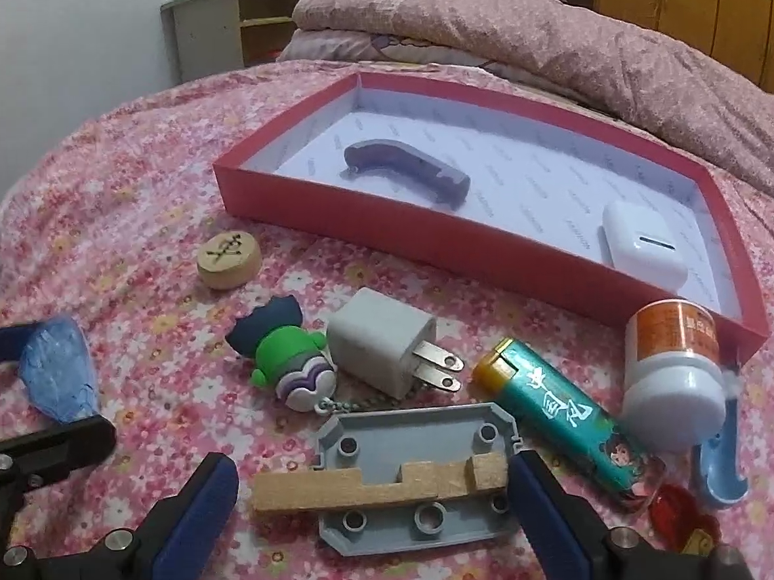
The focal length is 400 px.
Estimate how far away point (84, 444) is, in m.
0.113
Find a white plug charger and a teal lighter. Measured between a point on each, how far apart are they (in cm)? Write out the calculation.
White plug charger: pixel (382, 341), depth: about 12.6 cm
Teal lighter: pixel (513, 373), depth: about 13.3 cm
Difference in the image plane: about 4.6 cm
Depth difference = 13.3 - 12.6 = 0.7 cm
Straight-line distance = sqrt(difference in the image plane^2 + depth difference^2) = sqrt(4.6^2 + 0.7^2) = 4.7 cm
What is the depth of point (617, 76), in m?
0.472
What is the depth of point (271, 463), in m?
0.129
